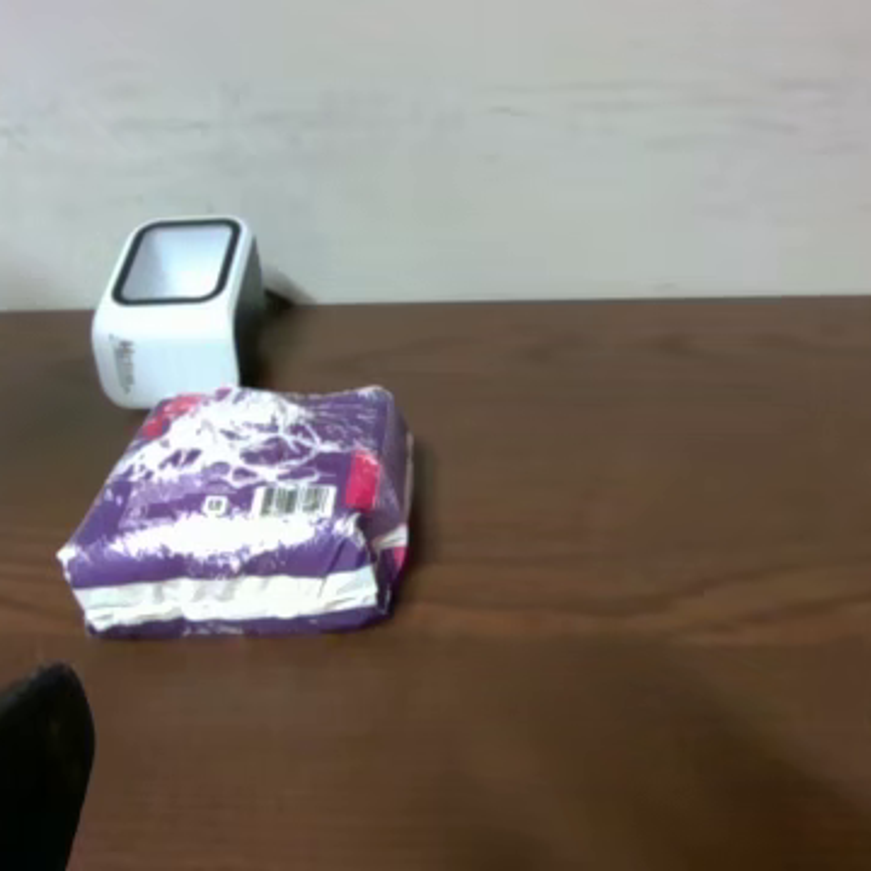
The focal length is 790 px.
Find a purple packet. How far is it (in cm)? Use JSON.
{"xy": [238, 540], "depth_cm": 30.0}
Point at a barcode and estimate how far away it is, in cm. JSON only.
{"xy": [281, 499], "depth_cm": 31.1}
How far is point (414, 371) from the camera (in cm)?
52.2
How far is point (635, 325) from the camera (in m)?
0.567
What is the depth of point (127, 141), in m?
0.569
